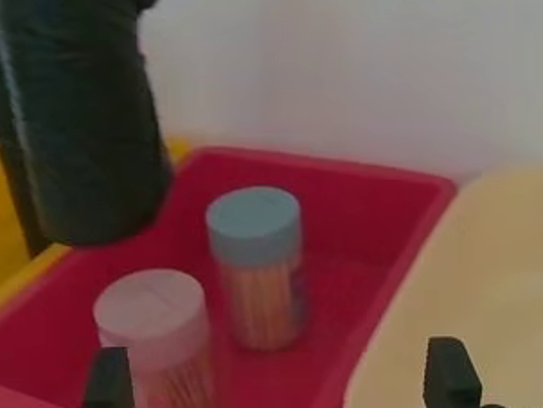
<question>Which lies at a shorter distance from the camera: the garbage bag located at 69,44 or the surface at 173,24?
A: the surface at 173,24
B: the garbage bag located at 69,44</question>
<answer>B: the garbage bag located at 69,44</answer>
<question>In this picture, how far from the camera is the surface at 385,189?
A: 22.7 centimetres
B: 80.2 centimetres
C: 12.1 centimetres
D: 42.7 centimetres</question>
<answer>D: 42.7 centimetres</answer>
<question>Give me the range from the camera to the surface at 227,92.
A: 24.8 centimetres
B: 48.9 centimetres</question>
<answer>B: 48.9 centimetres</answer>
